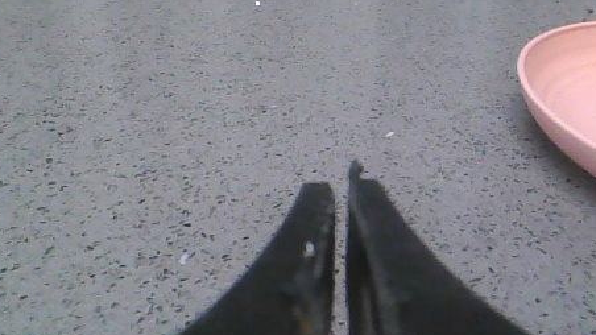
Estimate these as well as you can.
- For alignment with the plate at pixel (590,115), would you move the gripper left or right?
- My answer: right.
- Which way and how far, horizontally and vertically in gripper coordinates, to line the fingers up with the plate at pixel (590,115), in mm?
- Move the gripper 128mm to the right and 62mm down.
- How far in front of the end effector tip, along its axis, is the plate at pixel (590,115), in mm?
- 199mm or so.
